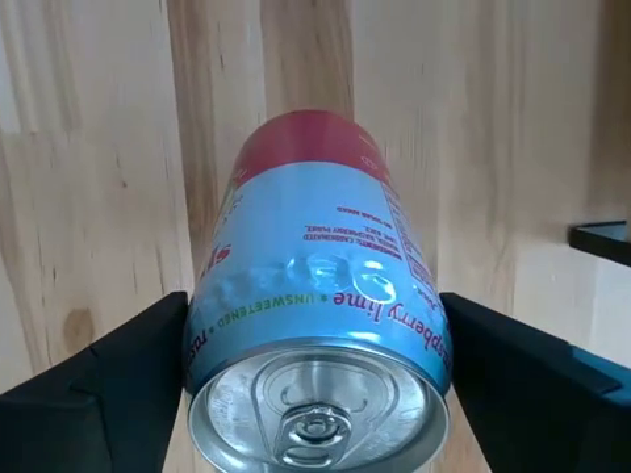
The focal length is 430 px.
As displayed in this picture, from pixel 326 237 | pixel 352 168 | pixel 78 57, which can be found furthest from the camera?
pixel 78 57

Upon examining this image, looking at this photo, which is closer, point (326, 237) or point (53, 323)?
point (326, 237)

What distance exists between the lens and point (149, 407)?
2.90 inches

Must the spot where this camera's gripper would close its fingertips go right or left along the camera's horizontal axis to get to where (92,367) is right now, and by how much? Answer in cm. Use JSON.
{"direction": "left", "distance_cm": 3.6}

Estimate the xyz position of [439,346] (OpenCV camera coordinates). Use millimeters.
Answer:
(25, 22, 89)

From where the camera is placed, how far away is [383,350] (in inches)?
3.12

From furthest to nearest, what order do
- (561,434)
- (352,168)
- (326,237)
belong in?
(352,168), (326,237), (561,434)

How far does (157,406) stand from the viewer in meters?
0.077

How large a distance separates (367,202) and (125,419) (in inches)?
2.85

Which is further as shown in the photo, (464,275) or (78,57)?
(464,275)

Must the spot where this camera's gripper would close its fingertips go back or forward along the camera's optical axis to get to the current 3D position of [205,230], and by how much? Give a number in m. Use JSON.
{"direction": "forward", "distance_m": 0.110}

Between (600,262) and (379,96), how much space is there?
0.155 meters

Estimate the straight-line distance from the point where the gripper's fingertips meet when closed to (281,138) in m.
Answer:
0.061

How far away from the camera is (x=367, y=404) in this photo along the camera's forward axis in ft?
0.290

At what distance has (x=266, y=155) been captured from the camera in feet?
0.436

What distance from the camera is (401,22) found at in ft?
0.693

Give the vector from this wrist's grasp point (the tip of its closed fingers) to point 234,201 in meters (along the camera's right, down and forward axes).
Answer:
(-0.025, -0.029, 0.010)

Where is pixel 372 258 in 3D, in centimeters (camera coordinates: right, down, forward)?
(1.2, 0.5, 9.1)

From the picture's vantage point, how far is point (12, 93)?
196 millimetres

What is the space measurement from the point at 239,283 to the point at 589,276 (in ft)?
0.767

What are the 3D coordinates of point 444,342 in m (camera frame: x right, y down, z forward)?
(0.027, 0.022, 0.090)

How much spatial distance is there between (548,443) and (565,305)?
0.210 m

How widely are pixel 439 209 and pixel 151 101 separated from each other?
0.158 meters

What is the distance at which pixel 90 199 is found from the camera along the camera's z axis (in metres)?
0.210

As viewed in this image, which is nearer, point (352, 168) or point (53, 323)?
point (352, 168)

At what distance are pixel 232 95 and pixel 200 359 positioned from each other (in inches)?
6.19

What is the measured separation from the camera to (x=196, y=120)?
0.684ft
